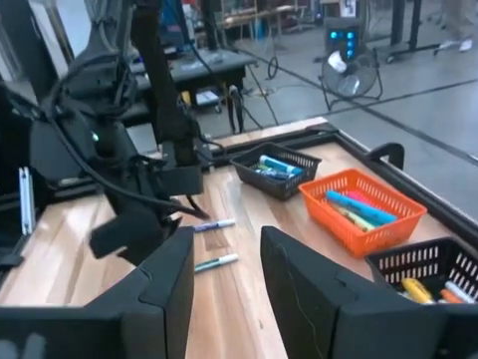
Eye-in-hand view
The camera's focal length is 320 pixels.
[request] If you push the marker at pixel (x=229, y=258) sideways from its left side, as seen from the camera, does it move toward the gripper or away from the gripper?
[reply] away from the gripper
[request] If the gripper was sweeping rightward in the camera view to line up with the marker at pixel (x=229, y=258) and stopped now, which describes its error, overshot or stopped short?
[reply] stopped short
